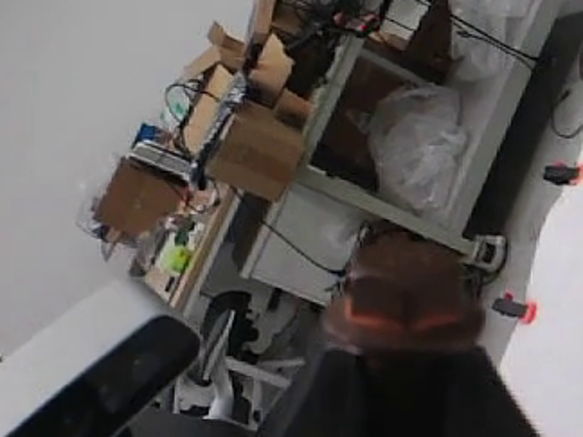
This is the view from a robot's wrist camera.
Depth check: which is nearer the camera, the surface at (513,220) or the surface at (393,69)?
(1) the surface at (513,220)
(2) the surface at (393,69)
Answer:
(1) the surface at (513,220)
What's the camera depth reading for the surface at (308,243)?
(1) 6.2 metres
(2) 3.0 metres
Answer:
(2) 3.0 metres
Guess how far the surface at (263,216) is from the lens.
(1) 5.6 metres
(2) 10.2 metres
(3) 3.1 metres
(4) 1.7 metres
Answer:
(3) 3.1 metres
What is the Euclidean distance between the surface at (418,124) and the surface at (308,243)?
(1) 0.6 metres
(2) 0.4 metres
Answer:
(1) 0.6 metres
